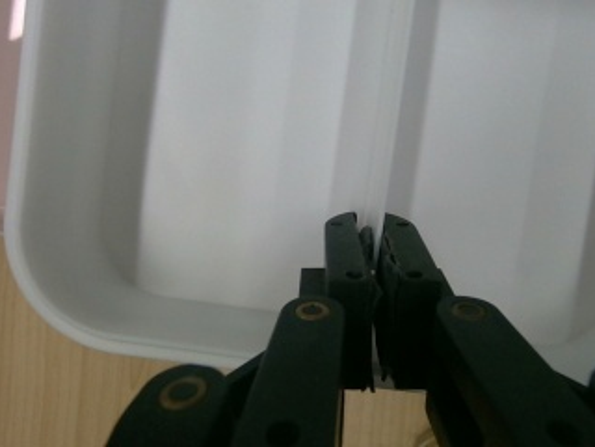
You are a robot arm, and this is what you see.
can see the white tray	yes
